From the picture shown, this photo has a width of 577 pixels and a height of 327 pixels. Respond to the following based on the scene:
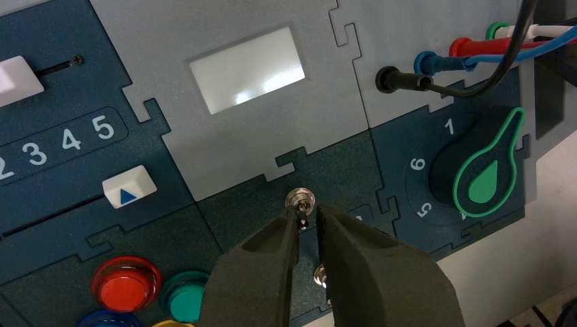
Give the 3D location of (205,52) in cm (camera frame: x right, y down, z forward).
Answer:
(-3.6, -5.0, 13.0)

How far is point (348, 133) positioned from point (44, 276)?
0.17m

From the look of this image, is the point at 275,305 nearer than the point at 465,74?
Yes

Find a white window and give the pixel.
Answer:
(246,67)

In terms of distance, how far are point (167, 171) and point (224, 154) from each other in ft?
0.09

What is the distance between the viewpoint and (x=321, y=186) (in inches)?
6.41

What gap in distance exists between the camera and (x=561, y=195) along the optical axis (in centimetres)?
33.0

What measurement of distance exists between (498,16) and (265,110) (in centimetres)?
13.5

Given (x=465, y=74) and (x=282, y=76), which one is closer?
(x=282, y=76)

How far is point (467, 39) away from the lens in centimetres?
15.3

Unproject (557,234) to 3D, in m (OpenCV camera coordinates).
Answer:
(0.321, 0.081, 0.348)

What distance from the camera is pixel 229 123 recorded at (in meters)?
0.14

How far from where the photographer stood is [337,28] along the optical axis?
0.458 ft

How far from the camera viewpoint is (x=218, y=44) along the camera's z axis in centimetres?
13.0

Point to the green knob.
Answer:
(484, 179)

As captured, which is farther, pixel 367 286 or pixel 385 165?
pixel 385 165

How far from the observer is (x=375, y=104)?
0.510ft

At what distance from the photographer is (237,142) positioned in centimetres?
14.5

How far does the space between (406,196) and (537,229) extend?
0.28 meters
